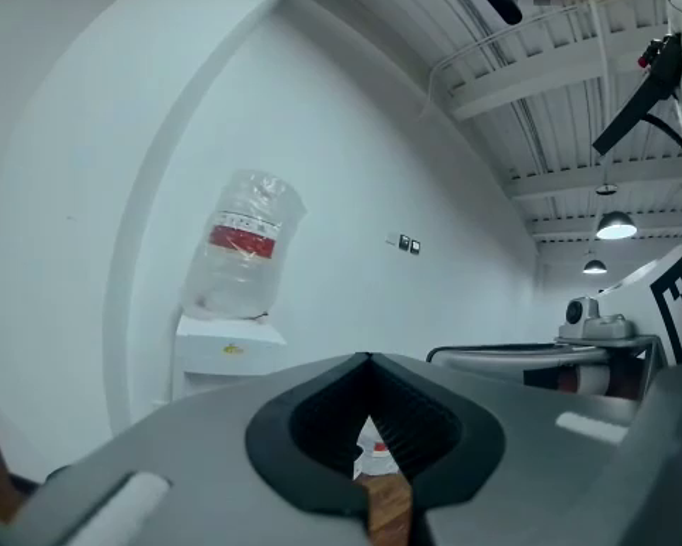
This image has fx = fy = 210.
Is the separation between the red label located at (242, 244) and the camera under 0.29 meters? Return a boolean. false
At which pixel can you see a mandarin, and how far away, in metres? This photo doesn't show any mandarin.
